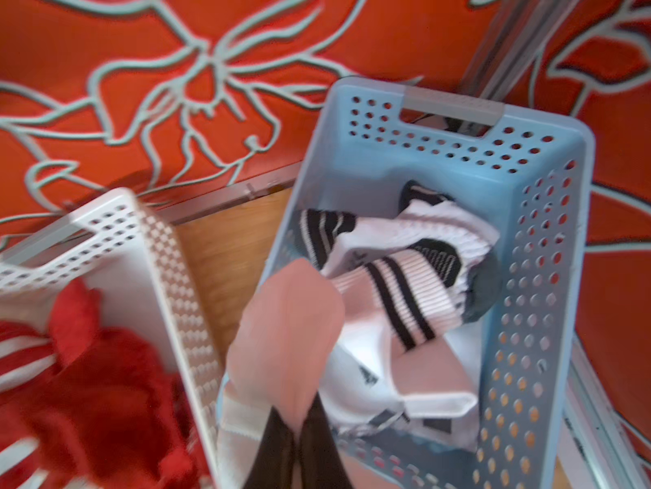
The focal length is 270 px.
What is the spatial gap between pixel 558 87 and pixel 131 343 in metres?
0.450

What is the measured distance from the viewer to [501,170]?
0.950 ft

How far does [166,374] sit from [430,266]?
9.96 inches

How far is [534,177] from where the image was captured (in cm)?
27.4

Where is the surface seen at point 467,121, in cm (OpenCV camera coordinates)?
(12.8, -10.5, 26.4)

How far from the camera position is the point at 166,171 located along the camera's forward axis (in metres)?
0.289

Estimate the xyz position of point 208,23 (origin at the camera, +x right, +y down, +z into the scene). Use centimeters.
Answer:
(-8.0, -14.0, 17.6)

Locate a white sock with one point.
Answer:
(287, 322)

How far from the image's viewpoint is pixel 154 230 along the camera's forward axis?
25.6 centimetres

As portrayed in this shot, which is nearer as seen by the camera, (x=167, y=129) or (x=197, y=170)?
(x=167, y=129)

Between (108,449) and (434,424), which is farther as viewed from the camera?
(434,424)

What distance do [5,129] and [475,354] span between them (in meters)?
0.428

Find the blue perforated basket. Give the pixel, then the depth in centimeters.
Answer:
[541, 236], 24.4 centimeters

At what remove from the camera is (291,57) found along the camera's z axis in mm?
220

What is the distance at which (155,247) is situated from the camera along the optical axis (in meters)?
0.242

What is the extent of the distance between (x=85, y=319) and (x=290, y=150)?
0.272 metres

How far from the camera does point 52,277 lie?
28.1 cm

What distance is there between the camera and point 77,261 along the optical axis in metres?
0.282

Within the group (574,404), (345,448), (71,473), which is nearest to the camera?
(71,473)
